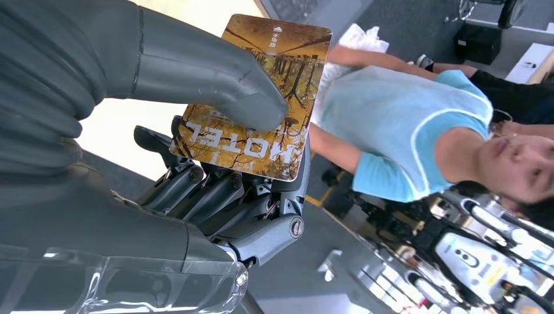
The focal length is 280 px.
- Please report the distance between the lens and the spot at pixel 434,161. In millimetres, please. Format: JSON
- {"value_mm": 722}
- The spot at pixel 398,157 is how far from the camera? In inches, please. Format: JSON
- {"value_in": 29.5}
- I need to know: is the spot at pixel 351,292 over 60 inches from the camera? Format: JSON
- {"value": true}
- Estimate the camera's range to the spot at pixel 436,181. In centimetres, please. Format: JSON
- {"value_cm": 73.0}
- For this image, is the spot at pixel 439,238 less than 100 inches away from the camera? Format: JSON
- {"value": true}
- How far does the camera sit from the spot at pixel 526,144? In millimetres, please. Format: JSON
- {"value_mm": 558}
